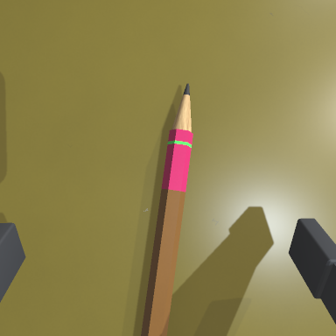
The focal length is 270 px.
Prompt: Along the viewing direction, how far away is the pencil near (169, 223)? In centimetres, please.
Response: 10.5 cm

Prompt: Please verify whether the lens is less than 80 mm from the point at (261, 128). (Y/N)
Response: N

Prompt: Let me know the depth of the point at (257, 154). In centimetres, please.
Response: 12.0 cm

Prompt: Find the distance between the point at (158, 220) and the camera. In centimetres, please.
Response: 10.8 cm

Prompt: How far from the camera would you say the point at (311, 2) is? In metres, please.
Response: 0.129 m

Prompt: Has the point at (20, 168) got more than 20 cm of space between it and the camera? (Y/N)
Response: N

